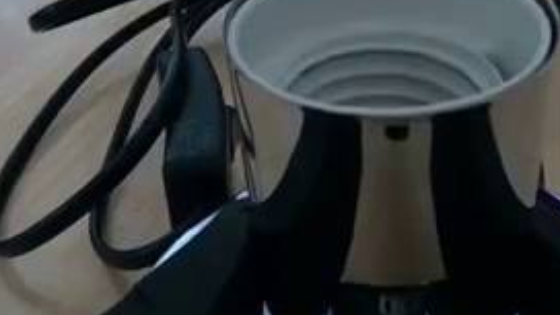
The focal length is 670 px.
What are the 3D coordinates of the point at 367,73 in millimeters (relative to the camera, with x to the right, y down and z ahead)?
(13, -12, 94)

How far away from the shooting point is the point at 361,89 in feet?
0.306

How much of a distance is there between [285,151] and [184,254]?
19 mm

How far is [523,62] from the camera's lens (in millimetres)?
82

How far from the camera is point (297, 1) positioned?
9.5cm

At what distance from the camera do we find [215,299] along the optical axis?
0.240 ft

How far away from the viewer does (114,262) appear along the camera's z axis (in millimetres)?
160

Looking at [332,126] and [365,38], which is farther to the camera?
[365,38]

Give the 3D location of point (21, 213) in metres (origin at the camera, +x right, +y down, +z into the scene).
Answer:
(-0.070, 0.015, 0.187)

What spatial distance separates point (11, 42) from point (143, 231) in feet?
0.434

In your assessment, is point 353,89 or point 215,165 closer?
point 353,89

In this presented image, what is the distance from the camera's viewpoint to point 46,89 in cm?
23.4

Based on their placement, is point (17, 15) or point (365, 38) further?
point (17, 15)

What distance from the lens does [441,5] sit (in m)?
0.094

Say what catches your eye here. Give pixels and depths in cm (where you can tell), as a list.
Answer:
- black cord [126,110]
- shiny socket [388,130]: 7.3 cm

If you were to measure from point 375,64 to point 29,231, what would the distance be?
11.0cm

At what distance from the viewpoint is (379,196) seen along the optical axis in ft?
0.255
